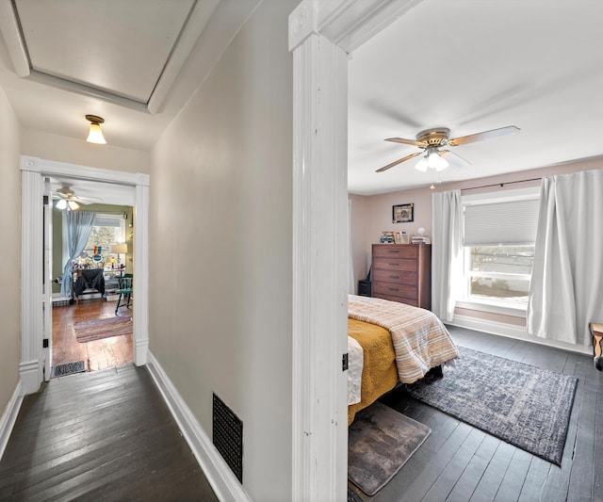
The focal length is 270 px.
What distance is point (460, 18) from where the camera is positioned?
125cm

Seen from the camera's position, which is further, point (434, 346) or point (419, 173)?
point (419, 173)

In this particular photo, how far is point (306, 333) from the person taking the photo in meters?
0.87

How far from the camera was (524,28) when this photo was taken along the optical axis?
130cm

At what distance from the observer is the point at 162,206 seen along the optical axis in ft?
8.09

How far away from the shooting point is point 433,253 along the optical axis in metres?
4.67

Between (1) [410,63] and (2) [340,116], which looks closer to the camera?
(2) [340,116]

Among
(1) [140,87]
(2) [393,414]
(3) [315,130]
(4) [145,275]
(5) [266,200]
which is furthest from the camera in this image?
(4) [145,275]

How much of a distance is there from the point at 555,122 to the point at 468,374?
8.02 feet

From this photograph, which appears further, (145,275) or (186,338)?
(145,275)

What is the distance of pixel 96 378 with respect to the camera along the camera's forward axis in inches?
103

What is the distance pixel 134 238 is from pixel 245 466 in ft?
8.23

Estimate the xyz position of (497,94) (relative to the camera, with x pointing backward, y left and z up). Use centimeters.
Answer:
(-188, -135, 108)

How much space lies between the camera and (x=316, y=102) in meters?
0.85

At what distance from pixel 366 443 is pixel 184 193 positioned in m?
2.17

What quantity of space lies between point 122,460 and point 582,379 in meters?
4.08

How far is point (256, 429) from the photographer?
1158mm

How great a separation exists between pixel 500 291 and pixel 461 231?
1.10 metres

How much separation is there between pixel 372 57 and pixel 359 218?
4218mm

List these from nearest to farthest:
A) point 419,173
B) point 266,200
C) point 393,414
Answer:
1. point 266,200
2. point 393,414
3. point 419,173

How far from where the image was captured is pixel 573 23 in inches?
49.9

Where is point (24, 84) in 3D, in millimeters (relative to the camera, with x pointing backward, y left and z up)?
(-1693, 1729, 1039)

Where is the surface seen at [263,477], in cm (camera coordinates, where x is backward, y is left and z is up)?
(-111, 16, -93)
